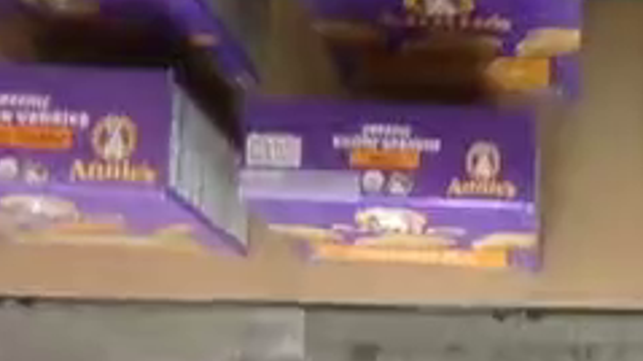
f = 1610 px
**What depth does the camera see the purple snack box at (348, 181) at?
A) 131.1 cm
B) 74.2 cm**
B)

